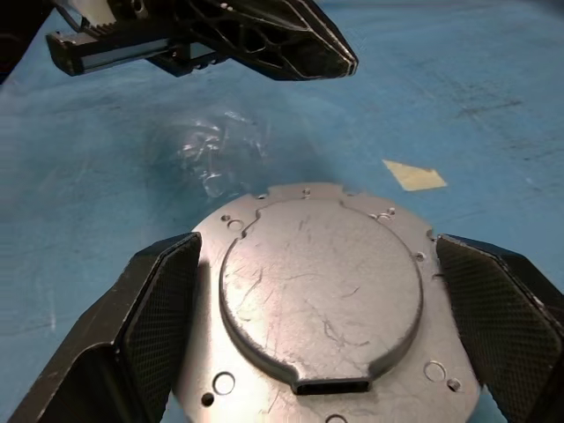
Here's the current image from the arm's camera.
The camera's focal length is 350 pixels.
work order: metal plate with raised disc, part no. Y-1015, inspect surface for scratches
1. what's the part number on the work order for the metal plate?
the part number is Y-1015.
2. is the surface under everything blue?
yes, it's blue
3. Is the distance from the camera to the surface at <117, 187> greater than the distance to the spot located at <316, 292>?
Yes
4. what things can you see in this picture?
a silver metal plate with a raised disc, black gripper fingers, a black mechanical part, crumpled clear plastic, a pale yellow scrap, a blue surface
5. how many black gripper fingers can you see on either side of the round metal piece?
two
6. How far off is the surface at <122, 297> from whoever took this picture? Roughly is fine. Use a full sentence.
The surface at <122, 297> lies at roughly 7 centimeters from the camera.
